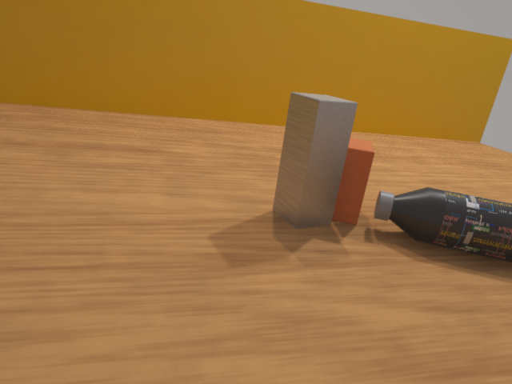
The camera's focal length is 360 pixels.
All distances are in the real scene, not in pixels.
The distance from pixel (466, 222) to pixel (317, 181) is 14.4 cm.
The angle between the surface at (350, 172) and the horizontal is 90°.
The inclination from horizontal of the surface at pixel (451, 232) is 85°.
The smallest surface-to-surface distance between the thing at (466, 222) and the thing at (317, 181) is 4.3 cm.
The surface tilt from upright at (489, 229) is 17°.
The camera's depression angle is 21°.
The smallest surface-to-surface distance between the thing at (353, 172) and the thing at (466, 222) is 1.5 cm.
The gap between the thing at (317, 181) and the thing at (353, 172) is 0.9 cm.
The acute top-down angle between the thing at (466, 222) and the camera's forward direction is 77°.
